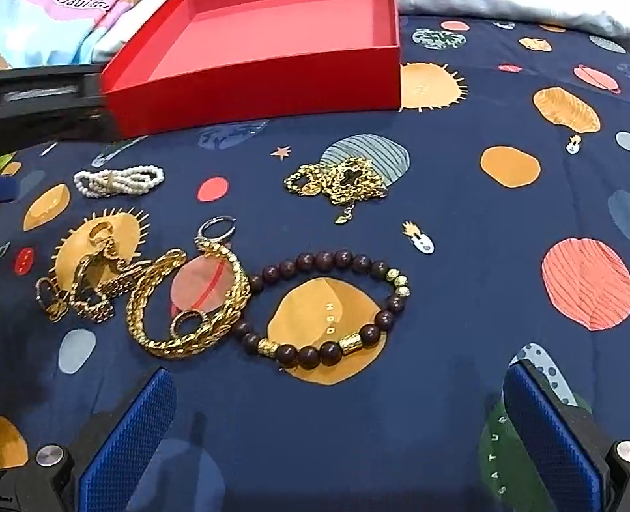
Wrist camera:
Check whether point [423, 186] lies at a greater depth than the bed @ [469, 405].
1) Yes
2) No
1

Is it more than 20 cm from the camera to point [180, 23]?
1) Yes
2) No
1

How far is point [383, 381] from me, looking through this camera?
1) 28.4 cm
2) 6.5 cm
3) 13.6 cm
3

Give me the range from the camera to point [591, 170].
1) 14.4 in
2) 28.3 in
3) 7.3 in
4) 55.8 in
3

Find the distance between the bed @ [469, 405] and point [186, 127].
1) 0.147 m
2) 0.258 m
2

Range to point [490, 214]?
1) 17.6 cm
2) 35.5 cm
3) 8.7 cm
1

